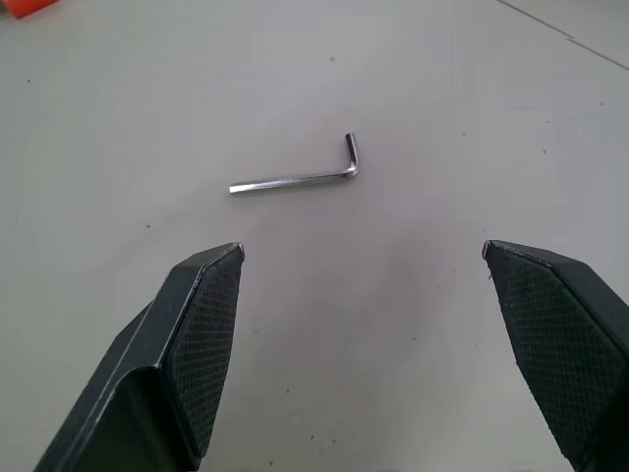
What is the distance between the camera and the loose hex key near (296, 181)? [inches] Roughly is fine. 7 inches
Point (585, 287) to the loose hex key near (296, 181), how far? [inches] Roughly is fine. 5 inches
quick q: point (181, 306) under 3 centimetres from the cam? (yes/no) No
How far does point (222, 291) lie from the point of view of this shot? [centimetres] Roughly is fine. 8 centimetres
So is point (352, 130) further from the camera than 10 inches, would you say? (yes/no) No
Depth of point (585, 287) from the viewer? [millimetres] 69 millimetres
